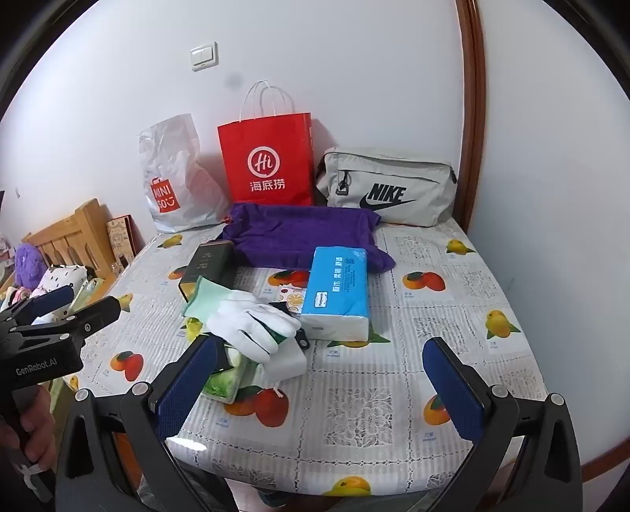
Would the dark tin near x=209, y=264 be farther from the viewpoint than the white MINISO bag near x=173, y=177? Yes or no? No
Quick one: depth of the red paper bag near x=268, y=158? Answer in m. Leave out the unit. 0.565
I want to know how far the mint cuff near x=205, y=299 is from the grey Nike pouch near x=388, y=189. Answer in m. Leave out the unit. 0.468
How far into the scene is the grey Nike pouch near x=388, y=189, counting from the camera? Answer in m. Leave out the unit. 0.554
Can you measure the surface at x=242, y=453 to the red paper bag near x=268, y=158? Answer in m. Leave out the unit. 0.609
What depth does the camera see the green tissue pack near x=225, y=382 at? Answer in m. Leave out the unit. 0.259
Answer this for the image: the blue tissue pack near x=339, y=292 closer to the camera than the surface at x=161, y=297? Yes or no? Yes
